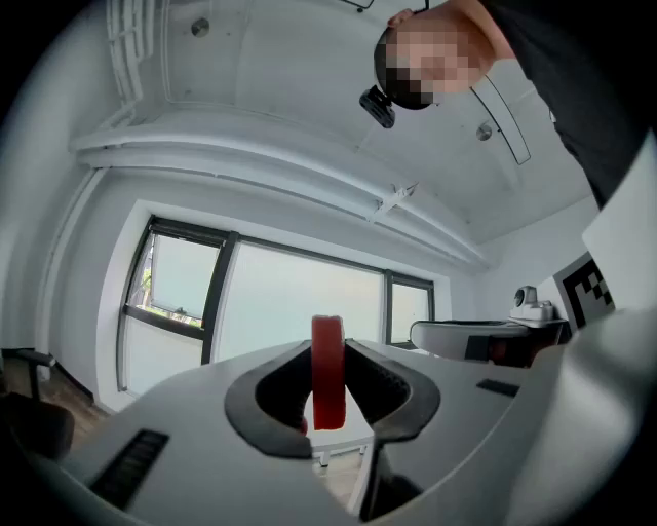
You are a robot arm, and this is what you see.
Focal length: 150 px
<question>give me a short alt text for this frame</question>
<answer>Gripper holding a red object indoors</answer>
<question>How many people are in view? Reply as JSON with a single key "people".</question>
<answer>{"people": 1}</answer>
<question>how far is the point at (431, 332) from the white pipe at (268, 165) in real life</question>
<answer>1089 millimetres</answer>
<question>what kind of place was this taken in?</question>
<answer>It's an indoor room with white walls, a white ceiling and dark-framed windows.</answer>
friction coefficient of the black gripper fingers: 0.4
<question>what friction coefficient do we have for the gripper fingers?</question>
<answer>0.4</answer>
